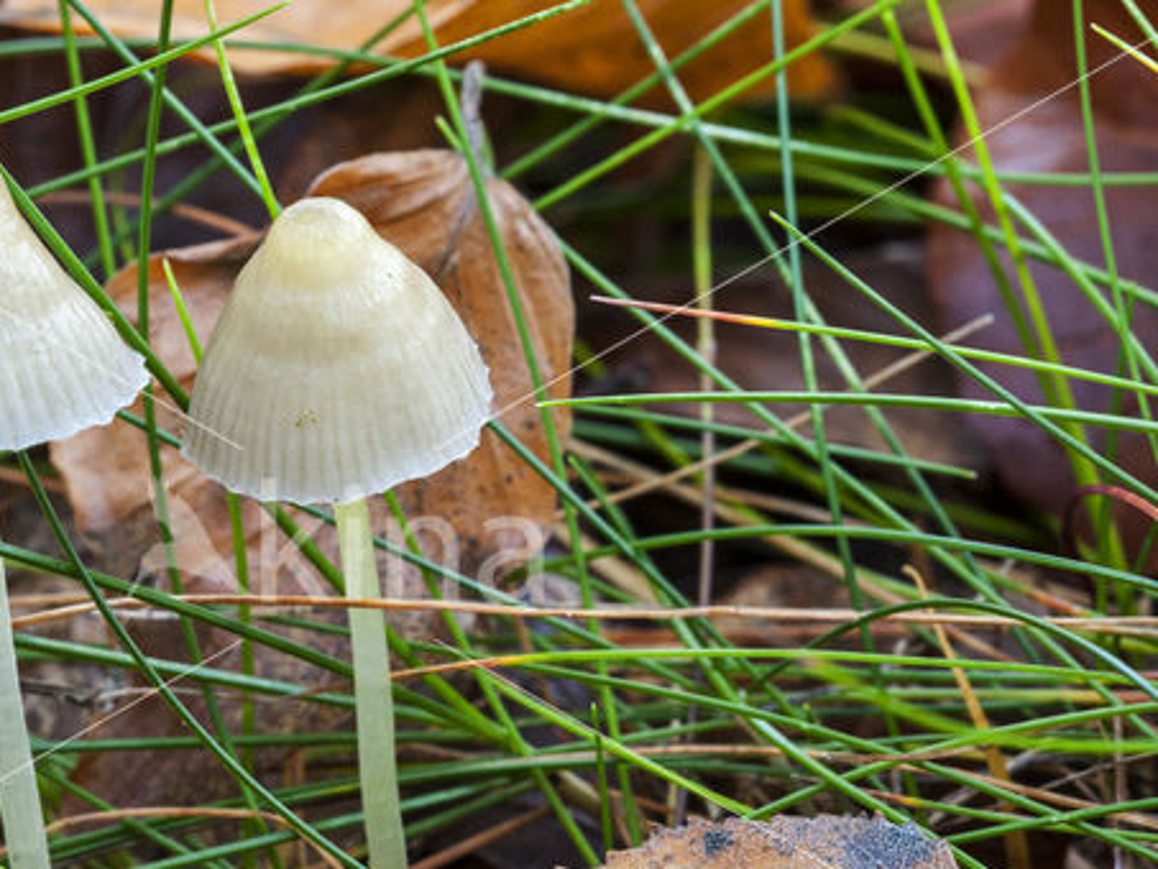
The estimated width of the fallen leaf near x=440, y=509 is 1.3 inches.
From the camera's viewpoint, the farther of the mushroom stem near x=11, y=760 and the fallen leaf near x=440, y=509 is the fallen leaf.
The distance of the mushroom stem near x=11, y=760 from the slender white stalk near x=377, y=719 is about 0.8 inches.
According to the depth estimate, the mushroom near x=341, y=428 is 4.5 inches from the camera.
